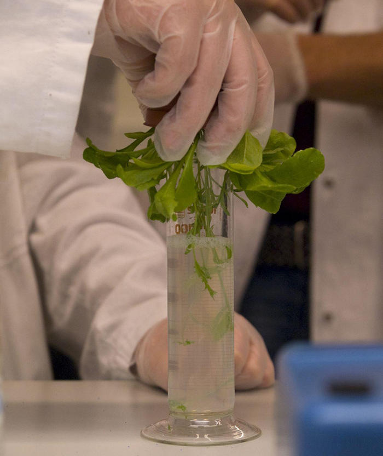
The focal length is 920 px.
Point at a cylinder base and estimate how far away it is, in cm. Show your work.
Pixel: (201, 431)
Endpoints: (141, 431), (260, 431)
Size in pixels = 260 - 141 = 119 px
True size ≈ 8.6 cm
Distance = focal length * true size / size in pixels = 920 * 8.6 / 119 = 66.5 cm
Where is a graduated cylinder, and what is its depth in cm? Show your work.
Pixel: (202, 307)
Endpoints: (199, 417), (206, 174)
Size in pixels = sqrt((206 - 199)^2 + (417 - 174)^2) = 243 px
True size ≈ 17.3 cm
Distance = focal length * true size / size in pixels = 920 * 17.3 / 243 = 65.5 cm
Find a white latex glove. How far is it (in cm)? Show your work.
Pixel: (244, 357)
Endpoints: (134, 355), (269, 358)
Size in pixels = sqrt((269 - 134)^2 + (358 - 355)^2) = 135 px
True size ≈ 12.5 cm
Distance = focal length * true size / size in pixels = 920 * 12.5 / 135 = 85.2 cm
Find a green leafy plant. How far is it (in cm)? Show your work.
Pixel: (199, 186)
Endpoints: (83, 156), (306, 186)
Size in pixels = sqrt((306 - 83)^2 + (186 - 156)^2) = 225 px
True size ≈ 16.0 cm
Distance = focal length * true size / size in pixels = 920 * 16.0 / 225 = 65.4 cm
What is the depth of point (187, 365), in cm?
65.5
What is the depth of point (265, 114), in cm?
70.6
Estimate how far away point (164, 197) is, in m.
0.62
